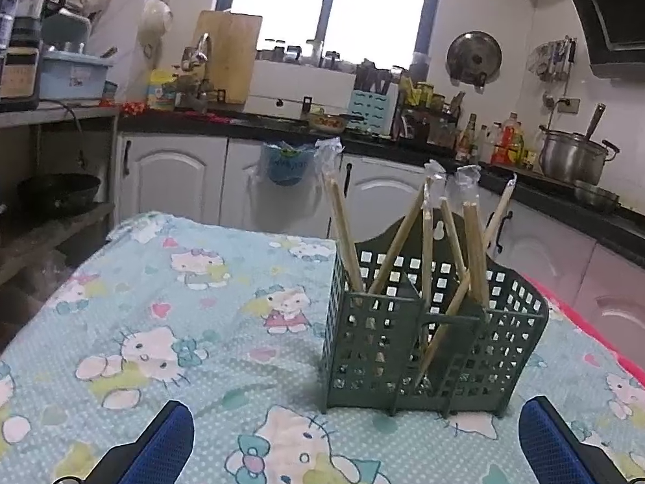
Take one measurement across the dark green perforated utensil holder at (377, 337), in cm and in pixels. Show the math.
Actual size ≈ 15.1 cm
Opposite edges: (429, 409), (444, 238)
Size in pixels = √((444 - 429)² + (409 - 238)²) = 172 px
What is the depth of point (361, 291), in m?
0.286
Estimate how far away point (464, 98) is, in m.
1.818
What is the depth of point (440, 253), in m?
0.351
